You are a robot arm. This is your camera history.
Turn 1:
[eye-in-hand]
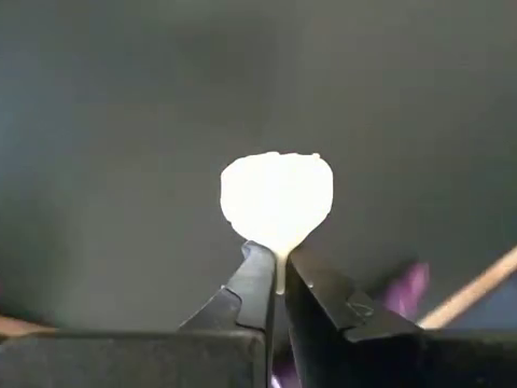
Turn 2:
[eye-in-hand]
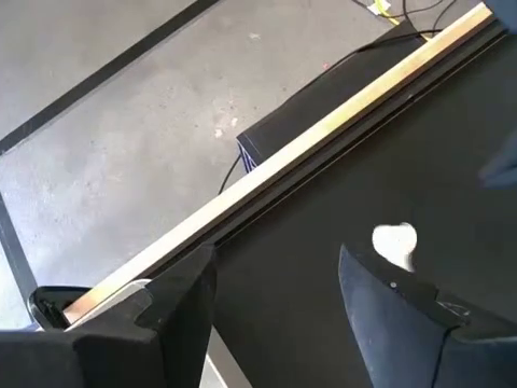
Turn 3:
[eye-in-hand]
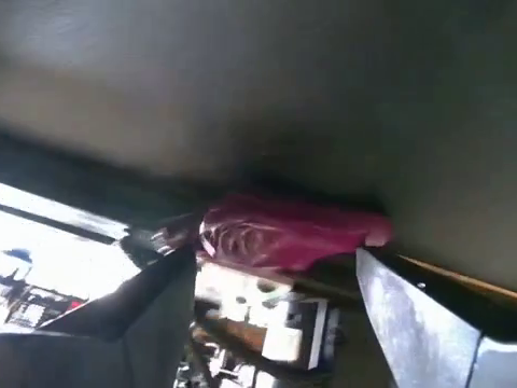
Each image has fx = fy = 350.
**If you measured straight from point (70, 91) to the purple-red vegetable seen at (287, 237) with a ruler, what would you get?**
2.8 inches.

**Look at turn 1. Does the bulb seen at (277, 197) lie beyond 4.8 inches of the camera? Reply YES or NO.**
NO.

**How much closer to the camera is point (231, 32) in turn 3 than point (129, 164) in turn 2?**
49.5 inches.

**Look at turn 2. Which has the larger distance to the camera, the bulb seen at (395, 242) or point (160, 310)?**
The bulb seen at (395, 242).

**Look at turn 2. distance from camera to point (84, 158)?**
53.7 inches.

